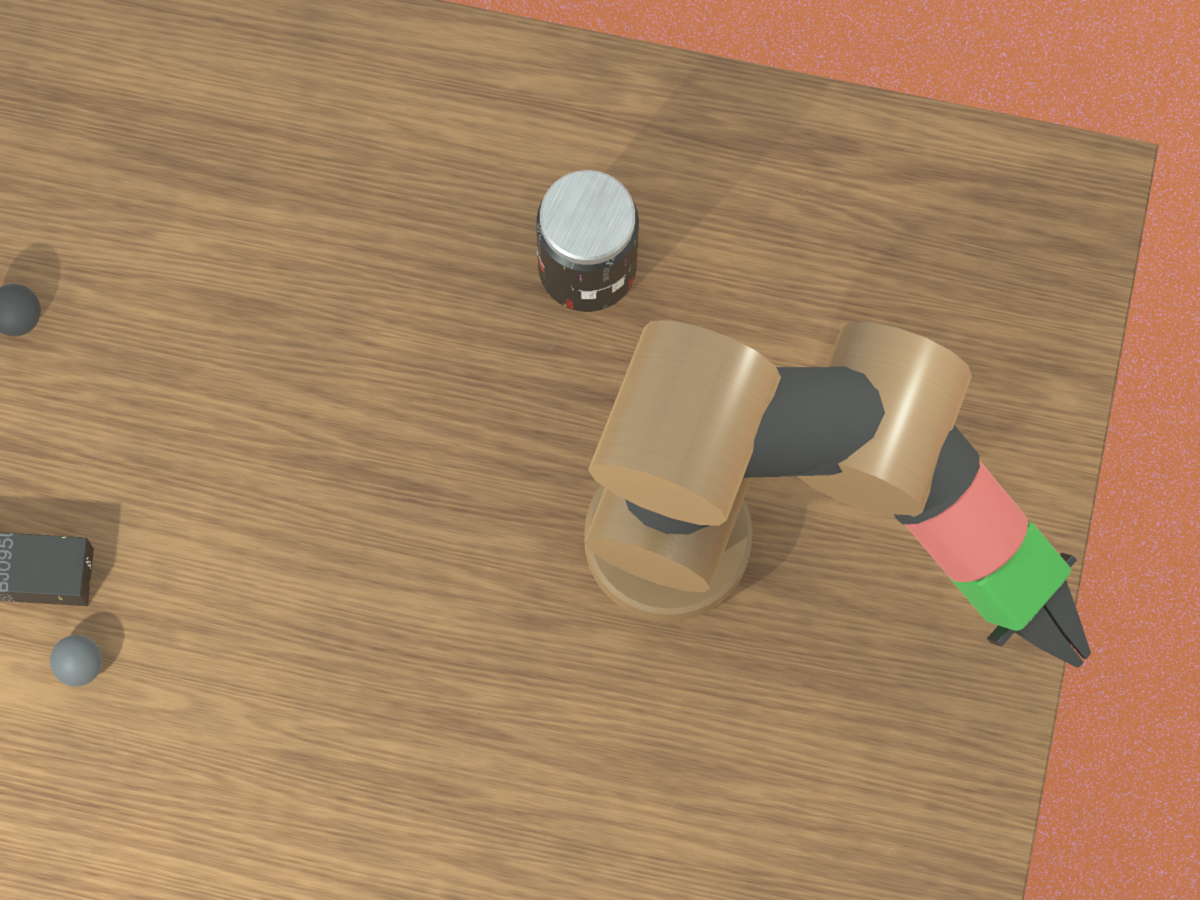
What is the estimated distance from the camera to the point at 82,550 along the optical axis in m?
2.53

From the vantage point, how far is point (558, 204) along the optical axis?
2.50 metres

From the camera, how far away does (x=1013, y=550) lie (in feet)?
7.73

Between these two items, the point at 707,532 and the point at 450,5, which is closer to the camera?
the point at 707,532

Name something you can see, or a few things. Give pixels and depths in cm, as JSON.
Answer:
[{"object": "jar", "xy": [587, 241], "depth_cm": 249.7}]

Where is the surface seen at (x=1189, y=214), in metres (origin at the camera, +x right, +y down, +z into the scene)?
(0.660, -0.264, 3.608)

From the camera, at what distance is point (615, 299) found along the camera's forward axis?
260.5cm

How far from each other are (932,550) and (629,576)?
27.7 centimetres

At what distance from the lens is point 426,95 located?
2668 millimetres

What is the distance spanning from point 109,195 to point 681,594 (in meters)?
0.58

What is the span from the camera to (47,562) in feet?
8.28

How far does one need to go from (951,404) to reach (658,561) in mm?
253

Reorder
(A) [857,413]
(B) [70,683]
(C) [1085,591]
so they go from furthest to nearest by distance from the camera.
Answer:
(C) [1085,591]
(B) [70,683]
(A) [857,413]

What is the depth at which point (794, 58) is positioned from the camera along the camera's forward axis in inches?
143.82

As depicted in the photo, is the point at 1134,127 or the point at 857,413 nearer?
the point at 857,413

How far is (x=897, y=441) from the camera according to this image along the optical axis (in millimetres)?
2284

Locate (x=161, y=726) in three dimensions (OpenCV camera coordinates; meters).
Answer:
(-0.344, 0.217, 2.531)

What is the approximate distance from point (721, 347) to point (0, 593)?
67.4 centimetres
